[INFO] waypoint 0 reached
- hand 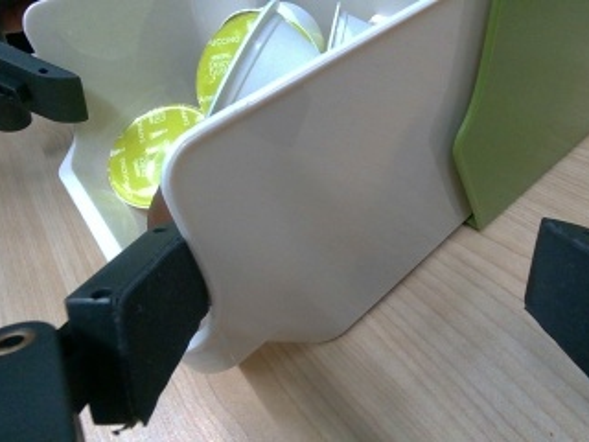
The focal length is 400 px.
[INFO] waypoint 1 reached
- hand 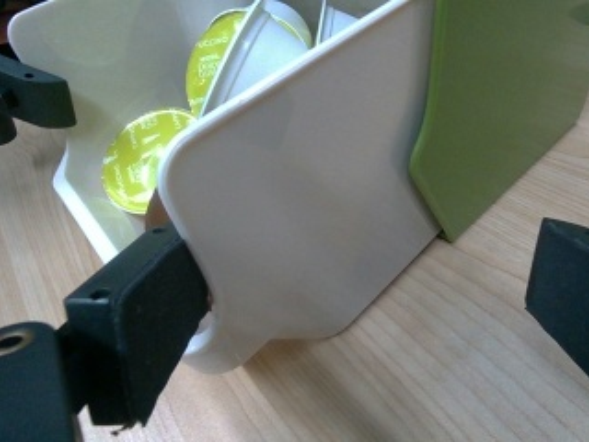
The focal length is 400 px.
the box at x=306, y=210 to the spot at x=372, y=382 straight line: 0.085 meters.
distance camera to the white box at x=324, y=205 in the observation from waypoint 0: 0.099 meters.
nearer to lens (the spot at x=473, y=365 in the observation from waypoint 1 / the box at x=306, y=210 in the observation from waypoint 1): The box at x=306, y=210 in the observation from waypoint 1.
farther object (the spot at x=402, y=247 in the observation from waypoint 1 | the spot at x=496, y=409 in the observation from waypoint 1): The spot at x=402, y=247 in the observation from waypoint 1.
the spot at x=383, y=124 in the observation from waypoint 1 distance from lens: 0.096 meters.
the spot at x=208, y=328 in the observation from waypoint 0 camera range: 0.098 meters.
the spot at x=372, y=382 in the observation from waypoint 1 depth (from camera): 0.147 meters.
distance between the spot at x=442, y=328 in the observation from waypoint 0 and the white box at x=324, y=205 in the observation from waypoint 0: 0.090 meters.
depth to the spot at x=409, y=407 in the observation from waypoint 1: 0.138 meters.
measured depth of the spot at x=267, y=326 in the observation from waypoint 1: 0.112 meters.
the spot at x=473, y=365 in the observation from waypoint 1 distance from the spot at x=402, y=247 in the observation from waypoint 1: 0.051 meters.
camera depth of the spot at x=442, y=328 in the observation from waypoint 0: 0.155 meters.
